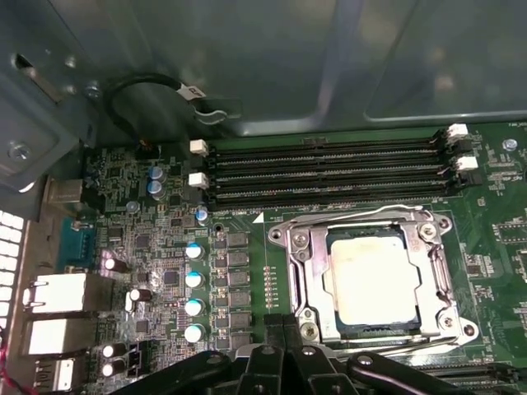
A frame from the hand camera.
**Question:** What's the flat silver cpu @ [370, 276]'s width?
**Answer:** Approximately 4.4 cm

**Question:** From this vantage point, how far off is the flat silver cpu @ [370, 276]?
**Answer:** Approximately 16.6 cm

